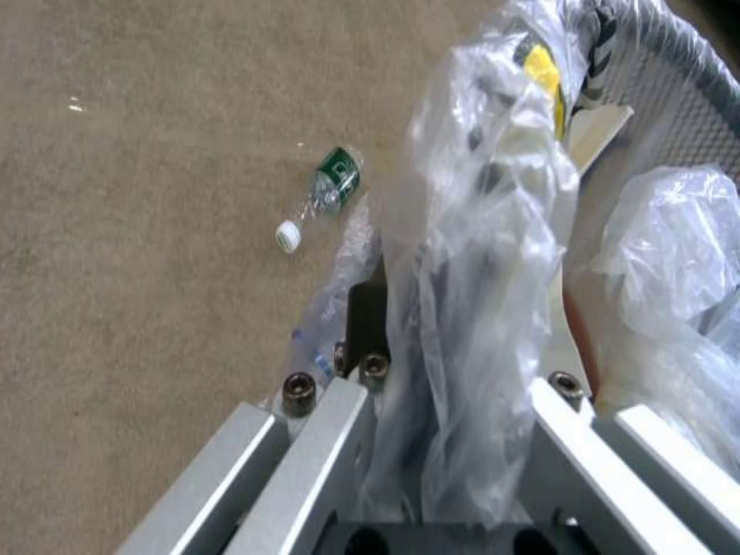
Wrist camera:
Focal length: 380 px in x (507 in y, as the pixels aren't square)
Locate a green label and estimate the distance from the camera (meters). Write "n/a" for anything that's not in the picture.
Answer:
(339,171), 0.566 m
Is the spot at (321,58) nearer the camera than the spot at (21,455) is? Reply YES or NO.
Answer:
NO
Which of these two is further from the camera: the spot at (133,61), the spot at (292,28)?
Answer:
spot at (292,28)
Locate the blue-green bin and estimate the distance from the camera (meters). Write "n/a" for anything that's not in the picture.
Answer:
n/a
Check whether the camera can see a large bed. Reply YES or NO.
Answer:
NO
